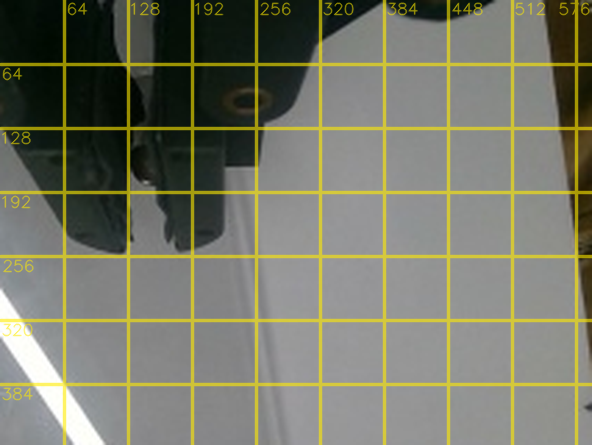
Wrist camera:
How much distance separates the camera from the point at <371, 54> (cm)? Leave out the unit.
11.9
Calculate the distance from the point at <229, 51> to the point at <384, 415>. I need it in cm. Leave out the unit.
11.8
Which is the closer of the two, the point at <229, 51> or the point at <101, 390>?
point at <229, 51>
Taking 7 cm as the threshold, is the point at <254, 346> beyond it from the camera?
Yes.
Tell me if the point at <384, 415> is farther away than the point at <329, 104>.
Yes.
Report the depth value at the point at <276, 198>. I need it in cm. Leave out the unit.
12.5
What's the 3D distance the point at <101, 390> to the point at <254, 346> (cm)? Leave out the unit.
3.7
